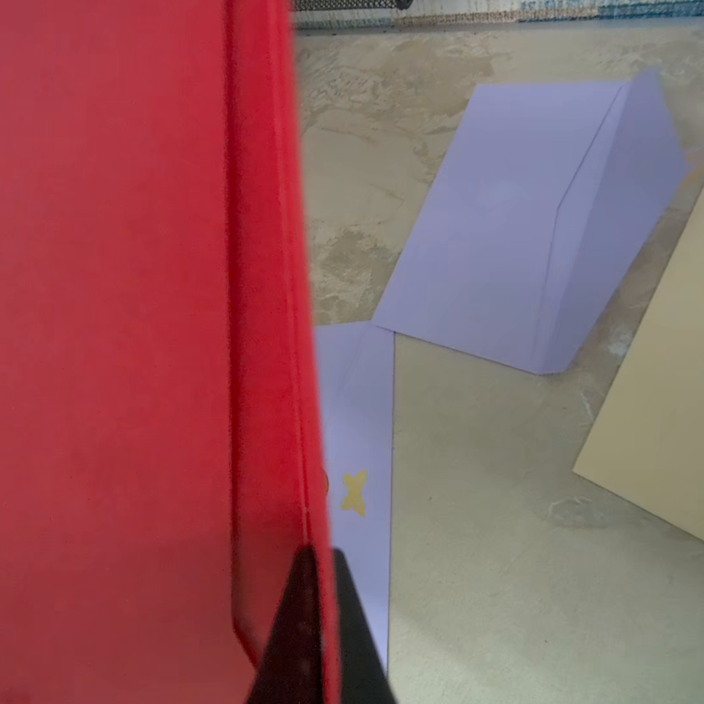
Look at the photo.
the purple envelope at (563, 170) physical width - 14.8 centimetres
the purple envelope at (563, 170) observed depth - 30.6 centimetres
